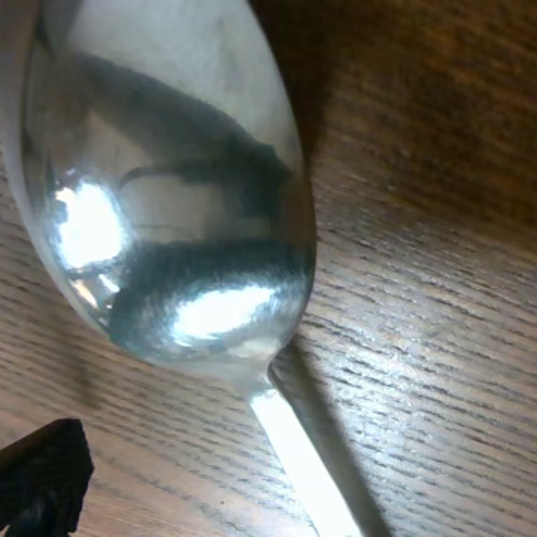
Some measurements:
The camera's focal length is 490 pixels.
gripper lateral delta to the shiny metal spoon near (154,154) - 1.8 centimeters left
